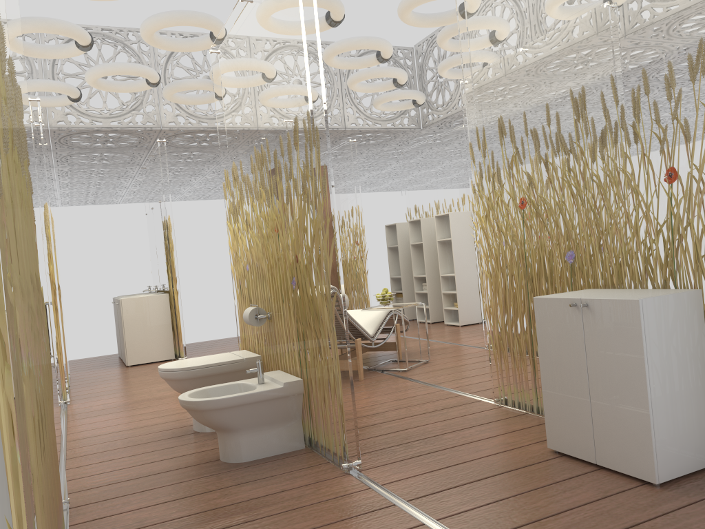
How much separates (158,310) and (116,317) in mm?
1139

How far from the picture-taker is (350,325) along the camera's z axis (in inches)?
200

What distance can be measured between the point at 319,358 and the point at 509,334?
1.26m

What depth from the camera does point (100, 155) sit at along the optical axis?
857 centimetres

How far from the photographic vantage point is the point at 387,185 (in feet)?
50.9

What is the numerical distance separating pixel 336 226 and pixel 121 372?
15.6ft

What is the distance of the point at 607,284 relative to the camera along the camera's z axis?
292cm

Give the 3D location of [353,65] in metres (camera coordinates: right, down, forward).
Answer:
(0.01, -2.09, 6.42)

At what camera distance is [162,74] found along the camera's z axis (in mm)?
7463

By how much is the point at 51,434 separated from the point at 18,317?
87cm

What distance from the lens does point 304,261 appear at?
120 inches

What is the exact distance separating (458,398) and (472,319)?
3.94m

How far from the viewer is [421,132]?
9.16 m

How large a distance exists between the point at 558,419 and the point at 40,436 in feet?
7.11

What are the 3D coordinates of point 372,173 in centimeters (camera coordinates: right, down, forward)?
(42, -194, 1312)

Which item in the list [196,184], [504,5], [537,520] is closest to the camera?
[537,520]

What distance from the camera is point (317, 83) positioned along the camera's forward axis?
2.89 m

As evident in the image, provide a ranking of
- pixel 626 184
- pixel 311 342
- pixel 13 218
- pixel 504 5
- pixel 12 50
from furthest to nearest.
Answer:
pixel 504 5 > pixel 311 342 > pixel 626 184 > pixel 12 50 > pixel 13 218

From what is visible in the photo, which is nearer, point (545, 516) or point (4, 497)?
point (4, 497)

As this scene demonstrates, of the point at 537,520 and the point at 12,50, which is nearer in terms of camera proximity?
the point at 12,50

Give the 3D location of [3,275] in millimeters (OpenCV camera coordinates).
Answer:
(-637, 21, 1115)

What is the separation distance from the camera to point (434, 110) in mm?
8670

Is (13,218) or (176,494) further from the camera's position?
(176,494)
